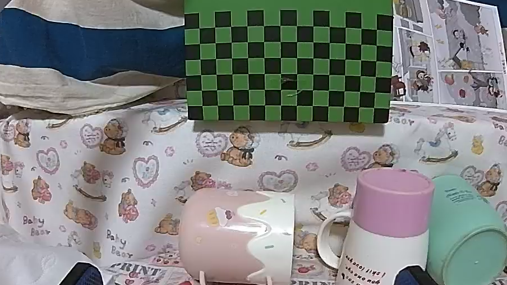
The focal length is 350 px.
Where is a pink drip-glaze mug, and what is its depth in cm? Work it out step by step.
Location: (236, 236)
Edges: (179, 251), (292, 258)
Span in pixels = √((292 - 179)² + (258 - 251)²) = 113 px
Actual span ≈ 9.0 cm
Distance from the camera = focal length · actual span / span in pixels = 350 · 9.0 / 113 = 27.9 cm
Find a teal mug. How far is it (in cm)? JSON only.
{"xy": [466, 233], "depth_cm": 23.0}
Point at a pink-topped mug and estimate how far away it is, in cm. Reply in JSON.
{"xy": [386, 241], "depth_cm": 23.7}
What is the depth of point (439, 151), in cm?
29.5
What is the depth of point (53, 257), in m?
0.171
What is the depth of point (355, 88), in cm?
27.0
